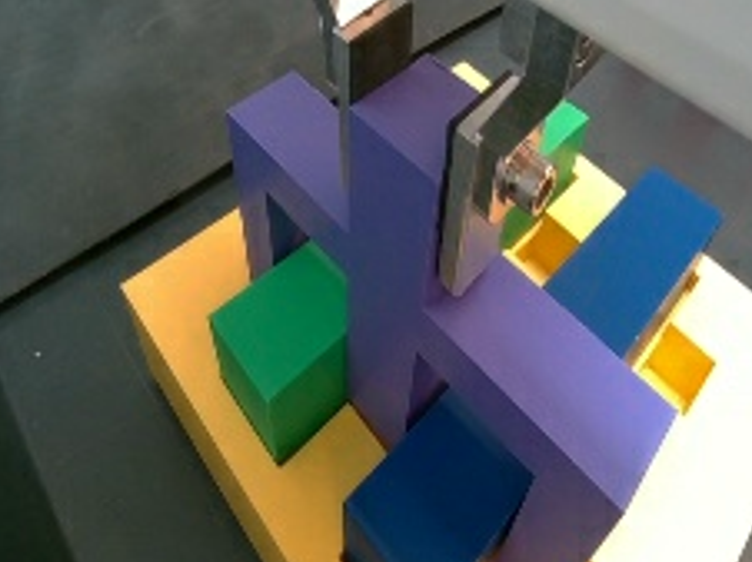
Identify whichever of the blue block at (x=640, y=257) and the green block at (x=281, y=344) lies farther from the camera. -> The more distant is the blue block.
